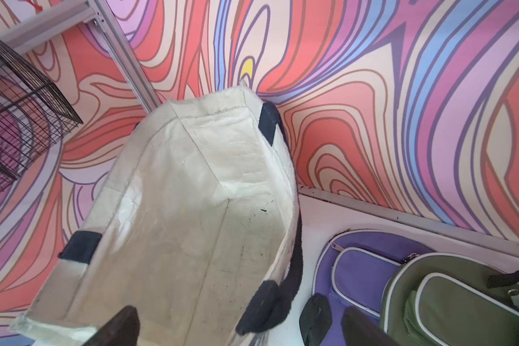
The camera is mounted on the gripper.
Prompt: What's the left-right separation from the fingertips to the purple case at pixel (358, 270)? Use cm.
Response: right 17.8 cm

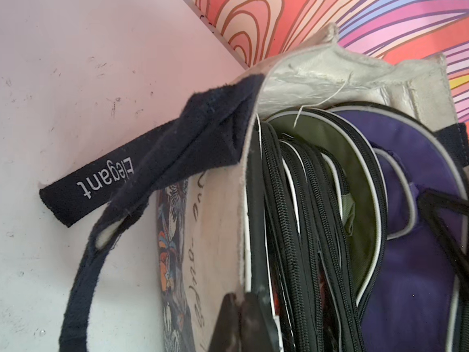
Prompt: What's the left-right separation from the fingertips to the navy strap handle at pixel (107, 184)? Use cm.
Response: left 11.0 cm

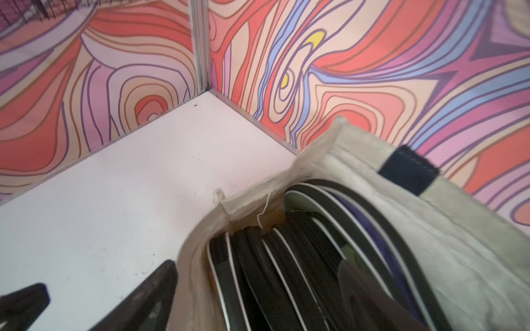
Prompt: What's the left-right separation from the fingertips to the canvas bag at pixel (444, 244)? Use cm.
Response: right 16.7 cm

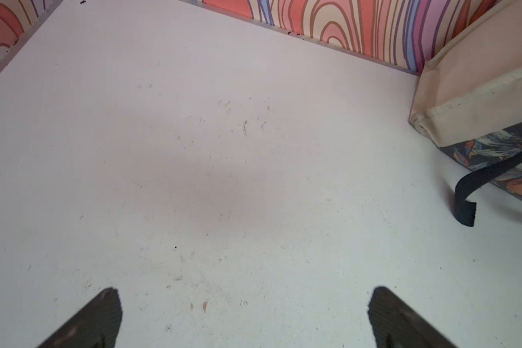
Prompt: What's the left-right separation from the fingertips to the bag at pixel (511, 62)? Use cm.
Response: right 32.3 cm

